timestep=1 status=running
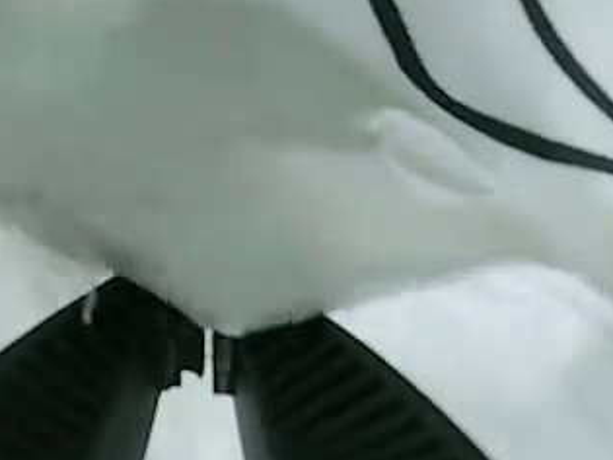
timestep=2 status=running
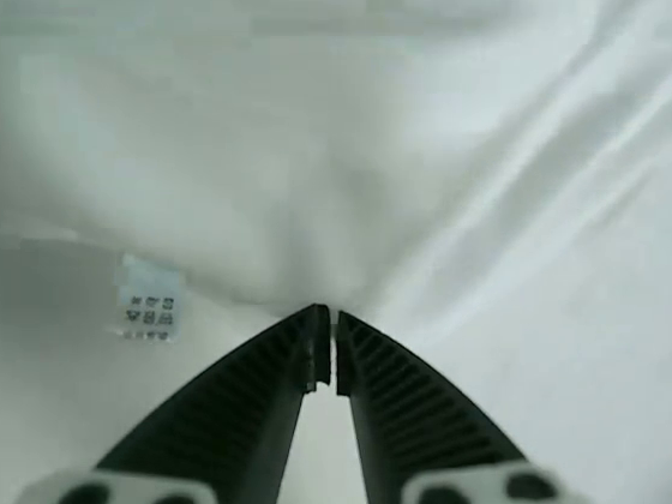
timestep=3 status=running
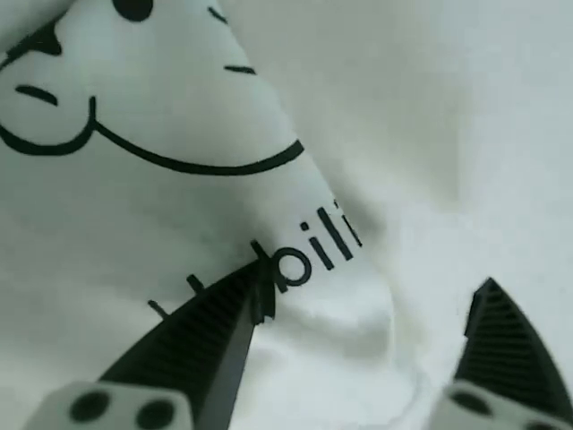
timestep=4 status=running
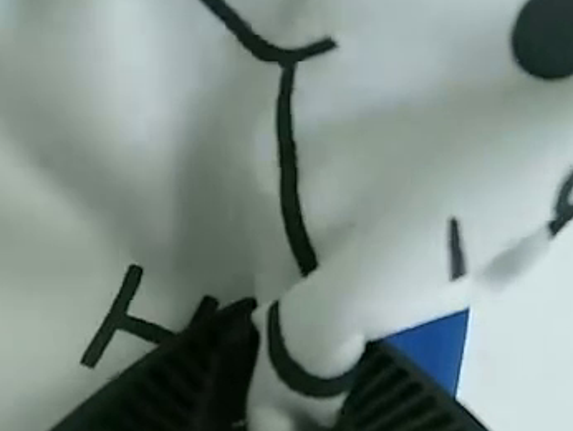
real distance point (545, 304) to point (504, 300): 0.6 in
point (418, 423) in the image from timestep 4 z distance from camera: 3.6 in
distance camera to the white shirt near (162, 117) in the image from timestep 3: 4.8 in
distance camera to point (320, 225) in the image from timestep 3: 5.4 in
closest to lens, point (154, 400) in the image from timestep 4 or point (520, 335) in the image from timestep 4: point (154, 400) in the image from timestep 4
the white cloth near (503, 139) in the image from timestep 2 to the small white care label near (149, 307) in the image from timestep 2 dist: 4.4 in
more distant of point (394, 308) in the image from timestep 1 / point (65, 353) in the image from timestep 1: point (394, 308) in the image from timestep 1
